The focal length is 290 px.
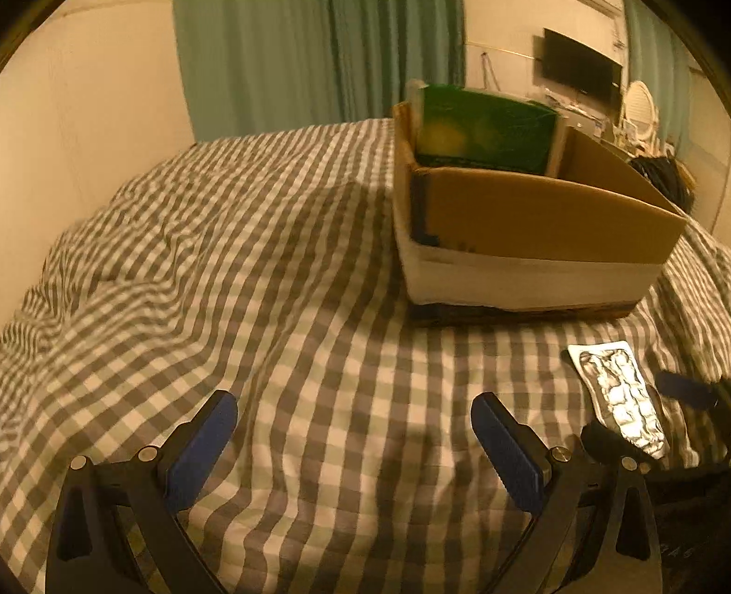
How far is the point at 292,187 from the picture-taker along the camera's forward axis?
0.991 ft

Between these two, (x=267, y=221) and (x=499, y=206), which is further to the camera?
(x=267, y=221)

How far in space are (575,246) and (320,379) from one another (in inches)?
6.10

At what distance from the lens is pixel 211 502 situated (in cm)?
8.3

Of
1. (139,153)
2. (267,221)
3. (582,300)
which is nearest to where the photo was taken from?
(582,300)

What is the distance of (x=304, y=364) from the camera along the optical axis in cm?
13.9

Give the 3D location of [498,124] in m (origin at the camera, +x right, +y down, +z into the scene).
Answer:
(0.074, -0.096, 0.125)

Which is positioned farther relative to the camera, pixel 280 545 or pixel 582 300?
pixel 582 300

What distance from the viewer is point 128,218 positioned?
0.796 ft

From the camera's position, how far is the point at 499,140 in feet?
0.432

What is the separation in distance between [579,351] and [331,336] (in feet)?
0.531

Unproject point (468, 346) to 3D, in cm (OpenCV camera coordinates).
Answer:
(6.3, 3.0, 16.5)

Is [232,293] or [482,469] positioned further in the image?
[232,293]

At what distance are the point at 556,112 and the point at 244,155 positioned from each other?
1.563 ft

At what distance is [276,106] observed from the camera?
1004mm

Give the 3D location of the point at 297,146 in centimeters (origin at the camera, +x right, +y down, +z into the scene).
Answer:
(-11.2, -25.9, 43.1)

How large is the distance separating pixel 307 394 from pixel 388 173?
28.3cm

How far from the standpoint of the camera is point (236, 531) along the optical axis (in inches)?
2.90

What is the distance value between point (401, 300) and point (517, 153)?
4.77 inches

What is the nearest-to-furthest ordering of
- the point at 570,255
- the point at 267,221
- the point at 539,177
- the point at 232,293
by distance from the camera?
the point at 539,177 < the point at 570,255 < the point at 232,293 < the point at 267,221

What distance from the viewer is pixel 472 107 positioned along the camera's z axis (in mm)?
121

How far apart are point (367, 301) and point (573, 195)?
0.446 ft

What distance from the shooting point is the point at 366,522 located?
95 millimetres
